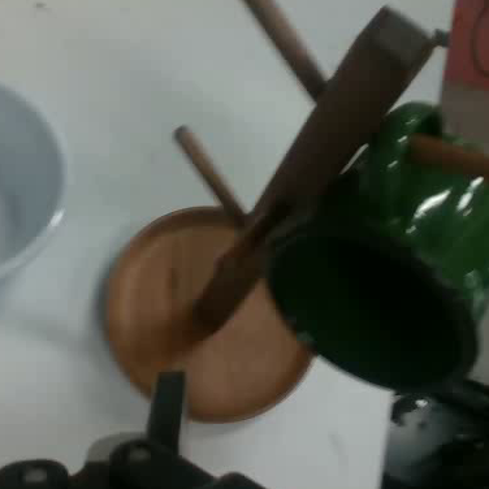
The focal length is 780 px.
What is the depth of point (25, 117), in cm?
49.9
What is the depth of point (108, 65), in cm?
58.8
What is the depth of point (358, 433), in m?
0.53
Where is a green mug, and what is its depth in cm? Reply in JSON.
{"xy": [418, 302], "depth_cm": 34.0}
